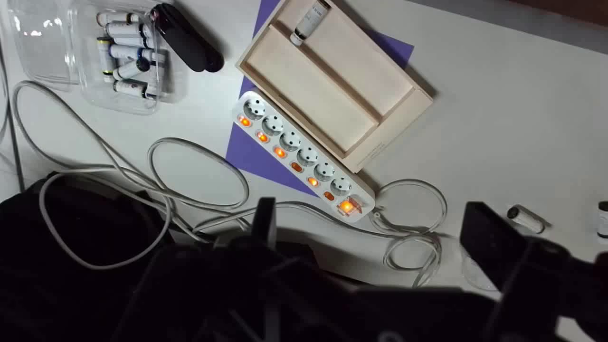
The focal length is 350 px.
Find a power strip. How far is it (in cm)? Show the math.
Location: (260, 118)
Endpoints: (239, 99), (366, 214)
Size in the image = √((366 − 239)² + (214 − 99)²) = 171 px
True size ≈ 31.3 cm
Depth = focal length × true size ÷ size in the image = 350 × 31.3 ÷ 171 = 64.1 cm
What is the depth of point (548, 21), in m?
0.509
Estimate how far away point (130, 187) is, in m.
0.778
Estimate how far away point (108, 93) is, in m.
0.678
